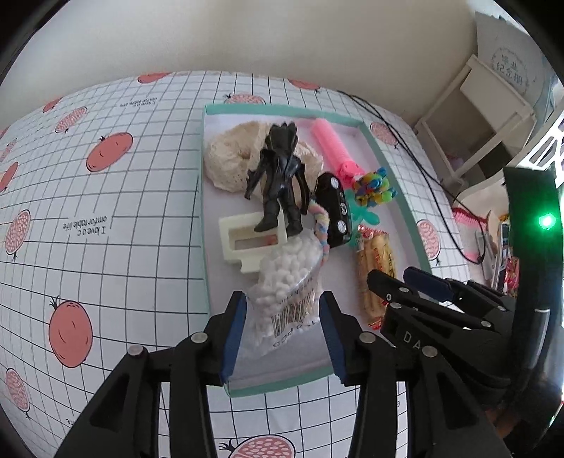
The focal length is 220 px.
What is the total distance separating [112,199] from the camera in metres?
0.17

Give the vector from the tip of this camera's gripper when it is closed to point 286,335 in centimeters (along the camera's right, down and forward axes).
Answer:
(0.4, 2.9, 0.8)

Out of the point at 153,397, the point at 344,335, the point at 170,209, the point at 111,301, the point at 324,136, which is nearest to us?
the point at 153,397

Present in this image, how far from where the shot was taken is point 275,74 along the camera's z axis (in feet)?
1.19

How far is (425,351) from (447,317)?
41 millimetres

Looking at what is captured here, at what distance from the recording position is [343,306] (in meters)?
0.19

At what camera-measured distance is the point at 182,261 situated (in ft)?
0.56

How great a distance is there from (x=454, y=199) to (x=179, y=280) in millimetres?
468

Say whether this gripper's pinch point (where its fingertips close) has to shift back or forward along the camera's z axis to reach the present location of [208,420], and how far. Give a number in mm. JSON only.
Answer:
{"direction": "back", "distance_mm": 86}

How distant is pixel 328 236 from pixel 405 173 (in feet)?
0.78

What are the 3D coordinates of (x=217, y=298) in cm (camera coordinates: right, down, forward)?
(-5.2, 4.6, 16.7)

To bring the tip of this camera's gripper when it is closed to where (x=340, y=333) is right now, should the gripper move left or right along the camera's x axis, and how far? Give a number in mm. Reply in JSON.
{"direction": "right", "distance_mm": 25}

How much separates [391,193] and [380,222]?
0.146 feet

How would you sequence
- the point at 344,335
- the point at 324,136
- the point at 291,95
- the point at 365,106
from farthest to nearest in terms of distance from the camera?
the point at 365,106
the point at 291,95
the point at 324,136
the point at 344,335

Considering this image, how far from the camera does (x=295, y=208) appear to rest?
16.2 cm

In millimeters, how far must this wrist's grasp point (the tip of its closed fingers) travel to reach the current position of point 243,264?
42

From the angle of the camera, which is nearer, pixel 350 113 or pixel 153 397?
pixel 153 397

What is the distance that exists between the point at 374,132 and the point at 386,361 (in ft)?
1.25

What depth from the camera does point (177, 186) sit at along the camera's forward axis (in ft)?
0.64

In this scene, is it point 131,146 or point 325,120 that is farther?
point 325,120

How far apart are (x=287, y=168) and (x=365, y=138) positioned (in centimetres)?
18.9

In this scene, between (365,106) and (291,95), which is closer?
(291,95)

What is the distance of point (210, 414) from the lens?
5.07 inches

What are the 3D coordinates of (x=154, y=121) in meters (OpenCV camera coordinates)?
(-0.170, -0.162, 0.221)

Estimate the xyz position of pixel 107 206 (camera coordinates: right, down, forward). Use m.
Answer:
(-0.179, -0.037, 0.167)

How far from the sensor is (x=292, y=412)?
0.14 metres

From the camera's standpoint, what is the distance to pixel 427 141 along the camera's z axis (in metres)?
0.42
